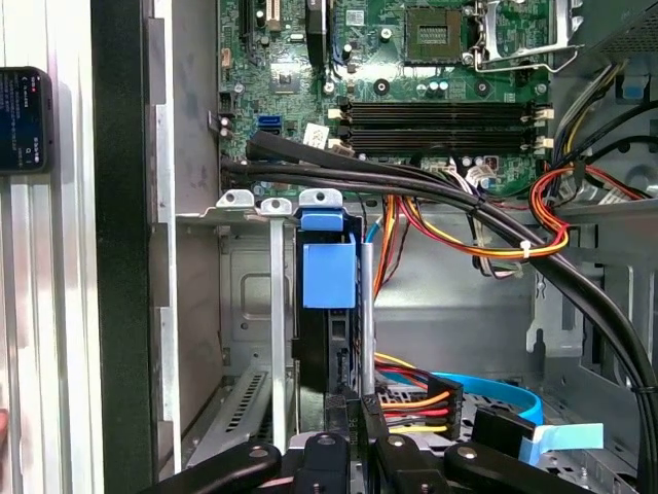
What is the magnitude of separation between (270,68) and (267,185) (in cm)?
8.7

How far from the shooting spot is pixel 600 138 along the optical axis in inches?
11.33

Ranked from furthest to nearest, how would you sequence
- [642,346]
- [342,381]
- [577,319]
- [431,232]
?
1. [577,319]
2. [431,232]
3. [642,346]
4. [342,381]

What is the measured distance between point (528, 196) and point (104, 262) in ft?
0.831

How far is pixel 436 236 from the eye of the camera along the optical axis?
236 millimetres

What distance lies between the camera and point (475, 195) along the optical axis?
245 mm

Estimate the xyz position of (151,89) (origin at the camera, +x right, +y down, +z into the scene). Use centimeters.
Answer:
(-6.6, -6.0, 15.0)

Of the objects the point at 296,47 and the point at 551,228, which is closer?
the point at 551,228

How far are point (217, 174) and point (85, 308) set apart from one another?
0.153 m

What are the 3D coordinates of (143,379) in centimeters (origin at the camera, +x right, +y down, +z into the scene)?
(-6.9, 4.7, 14.9)

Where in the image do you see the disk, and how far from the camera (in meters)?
[331,308], 0.168 meters

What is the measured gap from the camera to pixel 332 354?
17.0 centimetres

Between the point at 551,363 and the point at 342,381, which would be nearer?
the point at 342,381

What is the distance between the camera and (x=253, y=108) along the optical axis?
0.299 metres

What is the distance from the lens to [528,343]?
0.873 feet

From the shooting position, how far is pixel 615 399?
23.4 centimetres

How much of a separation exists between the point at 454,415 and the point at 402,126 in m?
0.205

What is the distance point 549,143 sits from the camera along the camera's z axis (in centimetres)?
28.5
